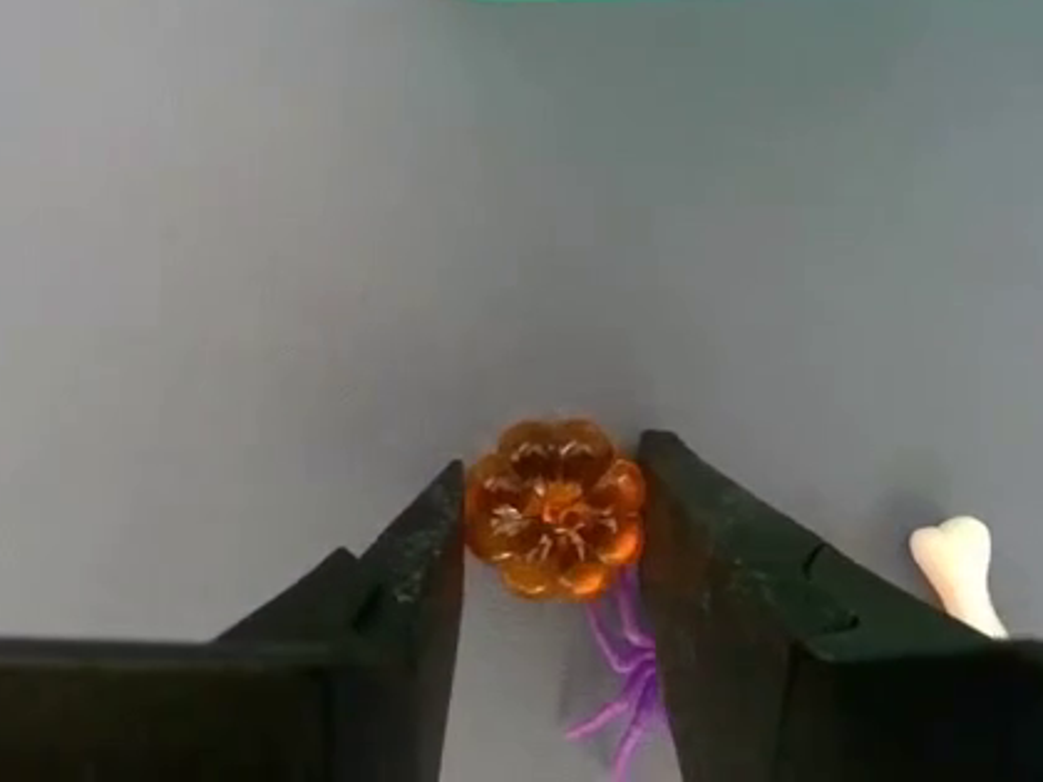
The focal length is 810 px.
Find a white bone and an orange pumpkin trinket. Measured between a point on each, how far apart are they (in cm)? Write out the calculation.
White bone: at (952, 544), depth ≈ 9.9 cm
Orange pumpkin trinket: at (555, 492), depth ≈ 9.5 cm
Difference in the image plane ≈ 5.1 cm
Depth difference = 9.9 - 9.5 = 0.4 cm
Total distance = √(difference in the image plane² + depth difference²) = √(5.1² + 0.4²) = 5.1 cm
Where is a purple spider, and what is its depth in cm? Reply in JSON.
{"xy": [632, 703], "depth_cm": 10.5}
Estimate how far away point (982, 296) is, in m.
0.099
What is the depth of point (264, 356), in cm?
10.3
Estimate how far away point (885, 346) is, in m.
0.100
